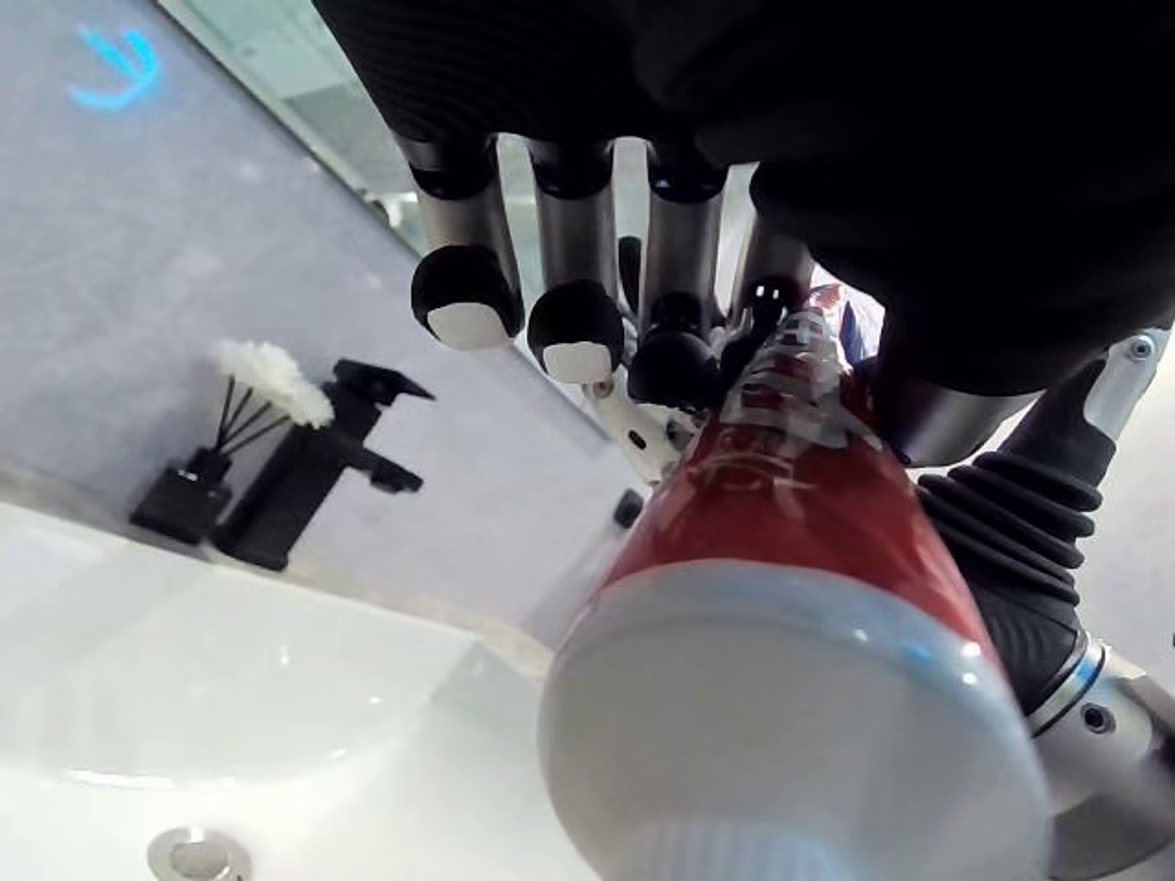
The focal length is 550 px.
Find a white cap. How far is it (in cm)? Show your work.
Position in the image: (808, 736)
Edge pixels: (542, 720), (1021, 720)
Apparent size = 1021 − 542 = 479 px
True size ≈ 4.2 cm
Depth = focal length × true size ÷ apparent size = 550 × 4.2 ÷ 479 = 4.8 cm
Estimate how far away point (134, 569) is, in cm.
39.3
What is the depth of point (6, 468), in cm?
39.7
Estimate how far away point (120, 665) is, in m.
0.399
